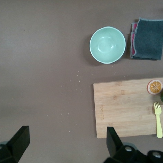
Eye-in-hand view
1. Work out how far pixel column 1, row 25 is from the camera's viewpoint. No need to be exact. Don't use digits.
Four hundred eighty-one millimetres
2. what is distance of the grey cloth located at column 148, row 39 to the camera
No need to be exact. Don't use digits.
Four hundred seventy millimetres
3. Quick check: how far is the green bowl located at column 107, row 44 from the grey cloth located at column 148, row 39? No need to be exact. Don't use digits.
One hundred forty-three millimetres
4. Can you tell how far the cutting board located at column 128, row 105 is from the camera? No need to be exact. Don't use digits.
Five hundred twenty-four millimetres
